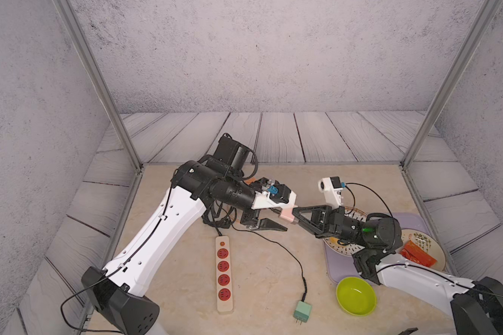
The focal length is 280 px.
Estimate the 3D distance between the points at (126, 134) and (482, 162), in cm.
123.8
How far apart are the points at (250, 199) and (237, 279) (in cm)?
42.0
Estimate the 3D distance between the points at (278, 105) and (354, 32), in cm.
33.2
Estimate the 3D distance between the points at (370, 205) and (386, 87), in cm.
43.3
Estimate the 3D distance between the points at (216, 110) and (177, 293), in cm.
65.7
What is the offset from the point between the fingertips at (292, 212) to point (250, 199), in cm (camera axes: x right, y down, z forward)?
-9.3, -3.2, -5.2
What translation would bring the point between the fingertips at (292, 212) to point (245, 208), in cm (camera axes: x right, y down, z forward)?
-10.4, -1.2, -4.6
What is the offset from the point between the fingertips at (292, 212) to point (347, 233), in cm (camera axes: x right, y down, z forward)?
12.6, 4.8, 0.0
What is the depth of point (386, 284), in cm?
60.8
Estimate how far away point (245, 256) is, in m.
0.959
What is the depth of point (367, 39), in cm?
88.0
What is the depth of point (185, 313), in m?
0.843
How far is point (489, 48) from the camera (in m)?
0.823
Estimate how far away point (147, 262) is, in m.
0.436
